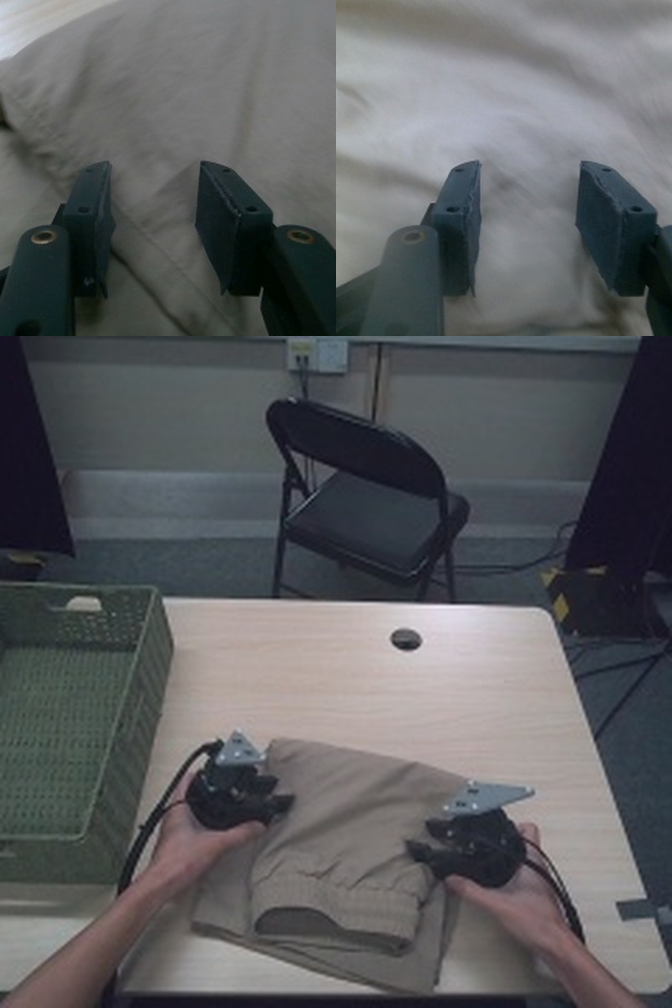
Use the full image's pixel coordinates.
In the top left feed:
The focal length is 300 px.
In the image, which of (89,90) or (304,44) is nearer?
(89,90)

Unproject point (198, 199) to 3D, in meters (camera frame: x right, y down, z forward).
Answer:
(0.009, 0.010, 0.099)

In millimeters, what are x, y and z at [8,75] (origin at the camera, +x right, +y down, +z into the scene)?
(-67, -39, 120)

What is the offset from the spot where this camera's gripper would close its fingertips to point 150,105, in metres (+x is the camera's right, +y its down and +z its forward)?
(-0.002, -0.035, 0.020)

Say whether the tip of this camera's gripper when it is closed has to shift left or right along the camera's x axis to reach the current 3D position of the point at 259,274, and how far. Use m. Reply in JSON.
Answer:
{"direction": "right", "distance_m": 0.028}

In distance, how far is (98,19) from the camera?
6.21 inches

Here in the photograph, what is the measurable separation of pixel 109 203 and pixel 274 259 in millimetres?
47

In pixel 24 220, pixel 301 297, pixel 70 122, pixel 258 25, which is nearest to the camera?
pixel 301 297

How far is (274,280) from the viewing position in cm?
6.9

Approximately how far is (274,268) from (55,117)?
91 mm

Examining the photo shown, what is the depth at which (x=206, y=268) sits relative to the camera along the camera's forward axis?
0.09 metres

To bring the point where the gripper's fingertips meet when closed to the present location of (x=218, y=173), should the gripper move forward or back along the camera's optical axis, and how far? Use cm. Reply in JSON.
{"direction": "back", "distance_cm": 1.9}

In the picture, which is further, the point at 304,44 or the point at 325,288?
the point at 304,44

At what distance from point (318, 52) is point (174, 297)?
169 millimetres

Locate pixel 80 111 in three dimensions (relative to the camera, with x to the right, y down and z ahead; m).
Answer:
(-0.036, -0.023, 0.121)

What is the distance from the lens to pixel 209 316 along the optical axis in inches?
3.45

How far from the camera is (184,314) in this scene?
0.09 m

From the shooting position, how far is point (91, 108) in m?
0.12

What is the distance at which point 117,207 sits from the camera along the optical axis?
99 millimetres

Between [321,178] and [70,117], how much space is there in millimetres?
103

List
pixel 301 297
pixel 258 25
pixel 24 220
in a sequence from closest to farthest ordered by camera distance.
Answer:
pixel 301 297, pixel 24 220, pixel 258 25

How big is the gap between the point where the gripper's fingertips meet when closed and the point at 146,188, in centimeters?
0.8

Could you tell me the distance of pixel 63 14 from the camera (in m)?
0.17

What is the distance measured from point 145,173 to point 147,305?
4.4 centimetres

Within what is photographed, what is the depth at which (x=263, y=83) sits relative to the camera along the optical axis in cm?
16.7

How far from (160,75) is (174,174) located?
0.06m

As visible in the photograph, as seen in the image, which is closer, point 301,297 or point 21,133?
point 301,297
